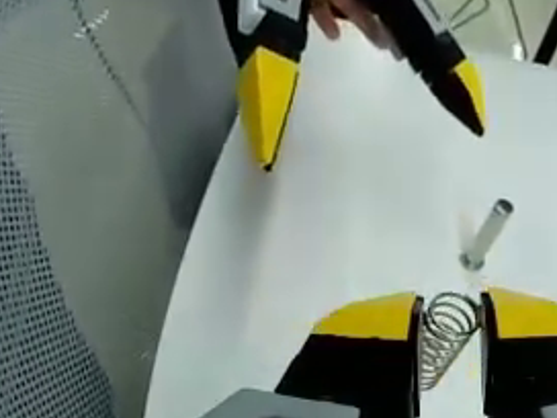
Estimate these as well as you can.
What depth would a depth sensor at the camera report for the pin at <486, 232>, in inches?
9.5 inches.
What depth would a depth sensor at the camera report for the spot at pixel <388, 169>, in inches?
12.9 inches.
What depth would a depth sensor at the camera report for the spot at pixel <406, 177>, in inches?
12.7 inches.
What depth would a depth sensor at the camera report for the spot at pixel <547, 68>, in inches?
18.5 inches.
What depth would a depth sensor at the camera report for the spot at pixel <549, 330>, in inches?
3.1 inches.
